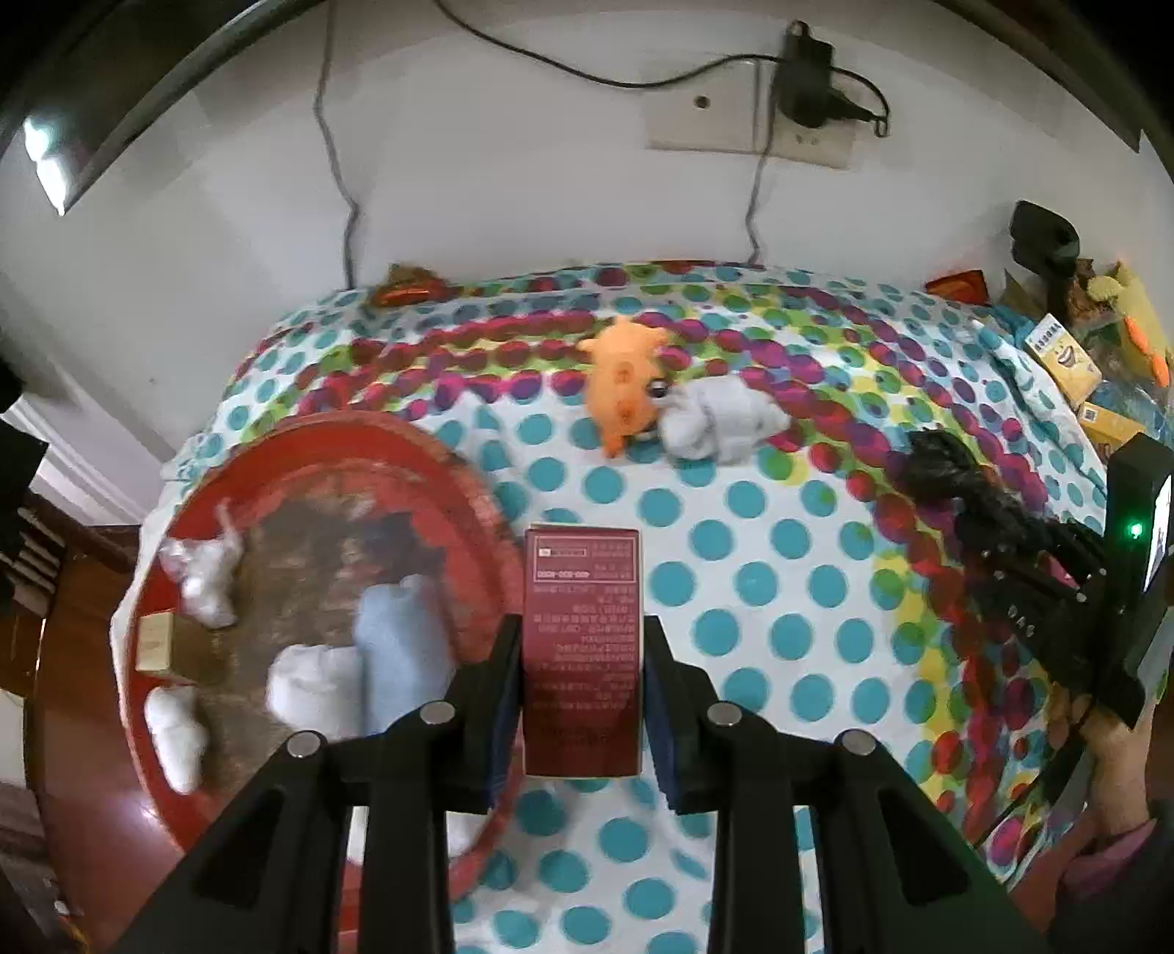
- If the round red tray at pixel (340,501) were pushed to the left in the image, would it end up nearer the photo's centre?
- no
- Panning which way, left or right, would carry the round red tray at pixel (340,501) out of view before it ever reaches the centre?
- right
